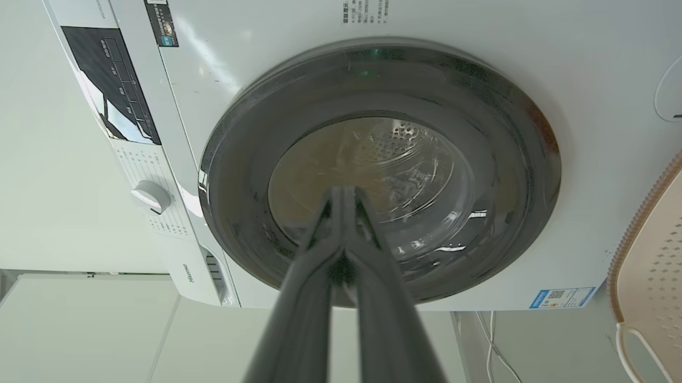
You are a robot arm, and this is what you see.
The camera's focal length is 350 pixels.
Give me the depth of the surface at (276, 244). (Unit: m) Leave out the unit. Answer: 0.574
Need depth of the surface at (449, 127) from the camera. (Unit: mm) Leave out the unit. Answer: 423
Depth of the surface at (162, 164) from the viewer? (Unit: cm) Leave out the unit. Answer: 50.9
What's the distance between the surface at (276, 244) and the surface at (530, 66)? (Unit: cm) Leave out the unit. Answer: 43.0
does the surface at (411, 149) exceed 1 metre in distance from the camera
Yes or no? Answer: no
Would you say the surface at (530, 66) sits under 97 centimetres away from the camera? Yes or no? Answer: yes
